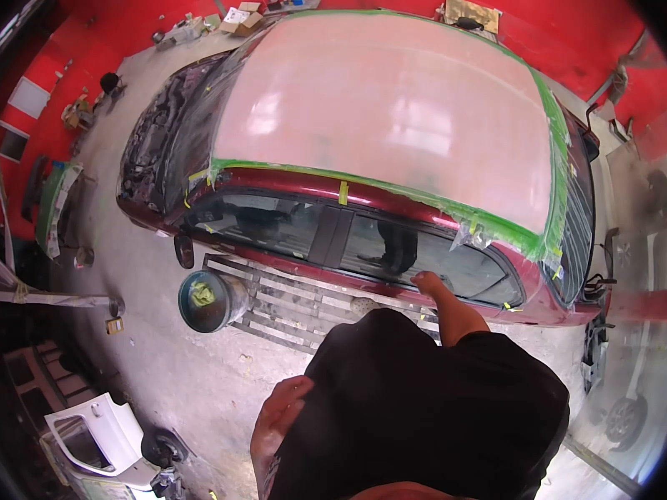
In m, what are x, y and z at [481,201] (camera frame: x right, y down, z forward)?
(0.484, -0.158, 0.730)

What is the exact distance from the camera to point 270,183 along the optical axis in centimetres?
83.8

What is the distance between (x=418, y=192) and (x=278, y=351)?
2001 mm

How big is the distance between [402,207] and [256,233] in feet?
3.55

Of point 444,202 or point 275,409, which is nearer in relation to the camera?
point 275,409

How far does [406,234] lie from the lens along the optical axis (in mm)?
1106

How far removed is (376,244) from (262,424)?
381.0 cm

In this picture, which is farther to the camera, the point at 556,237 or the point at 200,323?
the point at 200,323

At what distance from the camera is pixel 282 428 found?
29.0cm

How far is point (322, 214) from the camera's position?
34.26 inches

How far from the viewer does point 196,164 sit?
1.01 m

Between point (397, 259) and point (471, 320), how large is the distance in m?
0.89

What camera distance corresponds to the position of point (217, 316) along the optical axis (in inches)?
46.85

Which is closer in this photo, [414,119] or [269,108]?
[414,119]

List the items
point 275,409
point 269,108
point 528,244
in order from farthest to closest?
1. point 269,108
2. point 528,244
3. point 275,409

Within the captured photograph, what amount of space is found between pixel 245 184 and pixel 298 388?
0.74 metres

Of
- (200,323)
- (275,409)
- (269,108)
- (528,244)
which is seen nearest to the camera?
(275,409)

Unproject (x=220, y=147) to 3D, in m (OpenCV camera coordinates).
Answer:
(-0.445, -0.414, 0.898)

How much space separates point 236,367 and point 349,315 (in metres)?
1.64

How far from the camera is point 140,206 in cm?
169.3

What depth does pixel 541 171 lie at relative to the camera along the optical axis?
716mm

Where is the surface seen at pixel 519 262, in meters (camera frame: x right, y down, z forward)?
(0.677, 0.042, 0.756)

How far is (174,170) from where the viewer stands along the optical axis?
1427mm
